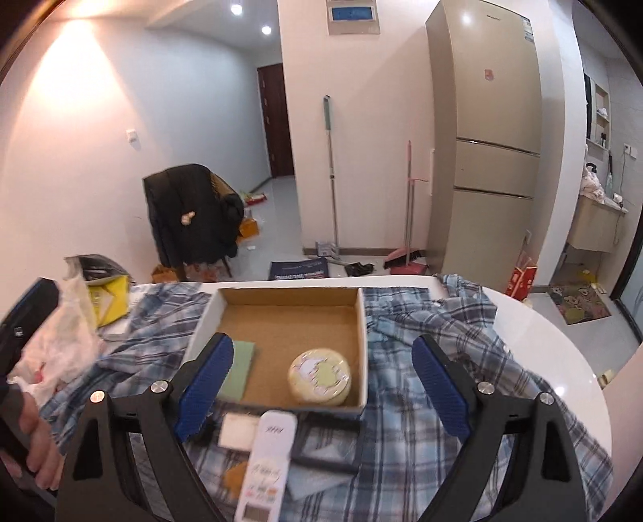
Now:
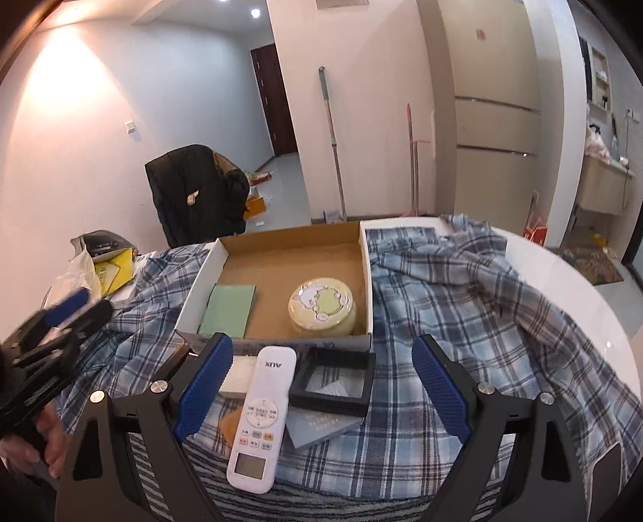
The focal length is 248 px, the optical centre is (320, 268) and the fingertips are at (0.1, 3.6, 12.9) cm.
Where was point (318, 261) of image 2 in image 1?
[315, 322]
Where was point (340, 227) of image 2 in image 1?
[339, 290]
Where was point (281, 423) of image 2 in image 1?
[283, 481]
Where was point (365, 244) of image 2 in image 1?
[362, 309]
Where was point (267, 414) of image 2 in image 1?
[271, 473]
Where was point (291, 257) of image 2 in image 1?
[290, 316]
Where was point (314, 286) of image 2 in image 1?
[313, 358]
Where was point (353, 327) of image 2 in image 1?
[347, 397]
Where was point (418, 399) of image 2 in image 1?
[402, 460]
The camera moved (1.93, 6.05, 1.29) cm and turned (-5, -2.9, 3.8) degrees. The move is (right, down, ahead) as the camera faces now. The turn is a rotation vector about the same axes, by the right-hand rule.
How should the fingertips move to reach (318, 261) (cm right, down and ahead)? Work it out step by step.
Match in image 1: (315, 322)
Lens distortion: small
Without the rotation = (315, 322) rotated by (5, 2.9, -3.8) degrees = (330, 300)
Parallax in y = 300 - 261 = 39 px
Pixels from centre = 300 - 268 = 32 px
Depth = (focal length * move down - pixels from centre * move ahead) / parallax = (248 * 6.05 - 32 * 1.29) / 39 = (1500.4 - 41.28) / 39 = 1459.12 / 39 = 37.4 cm
Right of the camera = (x - centre x) * depth / focal length = (318 - 320) * 37.4 / 248 = -0.3 cm
Down from the camera = (y - centre y) * depth / focal length = (261 - 268) * 37.4 / 248 = -1.1 cm
Offset = (right, down, depth) - fingertips = (-0.3, -1.1, 37.4) - (0.1, 3.6, 12.9) = (-0.4, -4.7, 24.5) cm
If I closed now, would that point be between the fingertips? no
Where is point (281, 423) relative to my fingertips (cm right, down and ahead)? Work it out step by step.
Match in image 1: (283, 481)
Lens distortion: large, but it has little effect on this depth
Without the rotation = (283, 481) rotated by (5, 2.9, -3.8) degrees = (310, 446)
Parallax in x = 310 - 281 = 29 px
Pixels from centre = 310 - 320 = -10 px
Depth = (focal length * move right - pixels from centre * move ahead) / parallax = (248 * 1.93 - (-10) * 1.29) / 29 = (478.64 - (-12.9)) / 29 = 491.54 / 29 = 16.9 cm
Right of the camera ≈ -3.2 cm
Down from the camera ≈ 12.5 cm
Offset = (right, down, depth) - fingertips = (-3.2, 12.5, 16.9) - (0.1, 3.6, 12.9) = (-3.3, 8.9, 4.0) cm
If I closed now, would that point be between the fingertips? no
